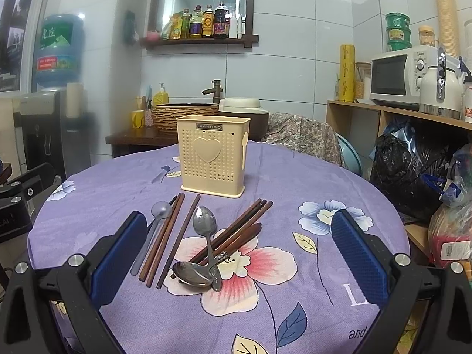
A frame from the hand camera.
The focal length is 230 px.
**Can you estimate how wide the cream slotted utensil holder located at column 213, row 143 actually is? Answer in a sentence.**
It's about 135 mm across.

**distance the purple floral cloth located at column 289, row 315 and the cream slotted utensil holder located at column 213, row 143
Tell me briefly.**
Around 324 mm, point to point.

